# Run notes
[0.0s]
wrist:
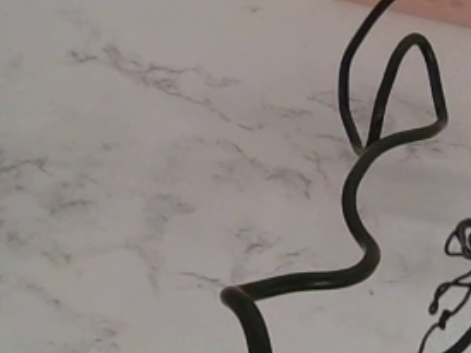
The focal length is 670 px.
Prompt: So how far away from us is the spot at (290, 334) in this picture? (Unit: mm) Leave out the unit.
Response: 332

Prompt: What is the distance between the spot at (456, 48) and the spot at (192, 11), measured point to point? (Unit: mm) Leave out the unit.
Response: 158

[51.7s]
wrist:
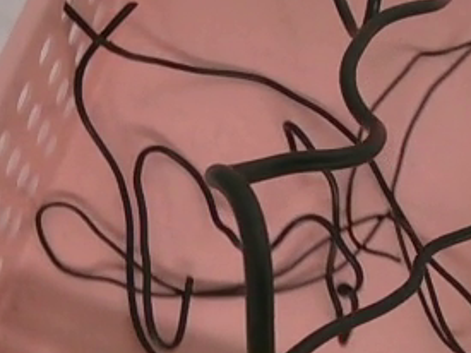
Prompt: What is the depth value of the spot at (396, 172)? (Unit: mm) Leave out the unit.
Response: 268

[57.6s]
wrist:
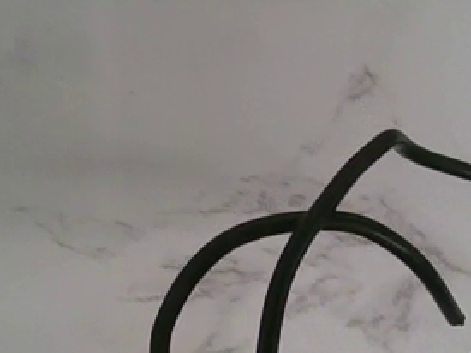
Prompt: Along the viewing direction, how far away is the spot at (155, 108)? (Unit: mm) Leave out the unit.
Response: 211

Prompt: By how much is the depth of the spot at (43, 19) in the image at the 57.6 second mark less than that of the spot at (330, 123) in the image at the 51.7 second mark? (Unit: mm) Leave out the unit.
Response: 60

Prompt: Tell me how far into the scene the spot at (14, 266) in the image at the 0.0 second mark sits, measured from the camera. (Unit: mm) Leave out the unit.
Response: 343

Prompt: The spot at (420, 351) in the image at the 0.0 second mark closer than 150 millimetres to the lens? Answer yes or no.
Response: No.

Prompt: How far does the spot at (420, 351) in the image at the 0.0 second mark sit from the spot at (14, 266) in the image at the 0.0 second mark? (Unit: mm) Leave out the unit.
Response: 210

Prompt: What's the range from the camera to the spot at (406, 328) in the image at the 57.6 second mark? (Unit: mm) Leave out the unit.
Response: 217

